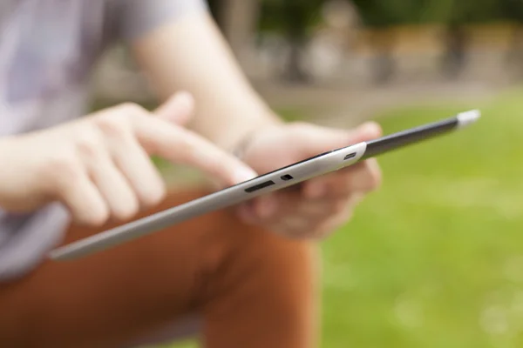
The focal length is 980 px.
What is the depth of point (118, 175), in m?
0.669
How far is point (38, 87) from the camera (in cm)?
84.8
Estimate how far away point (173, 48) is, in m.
0.894
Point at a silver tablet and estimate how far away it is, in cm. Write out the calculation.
Location: (265, 184)
Endpoints: (52, 257), (478, 110)
Size in pixels = sqrt((478 - 52)**2 + (257 - 110)**2) = 451 px
Actual size ~ 28.5 cm
Distance from the camera = focal length * actual size / size in pixels = 980 * 28.5 / 451 = 61.9 cm
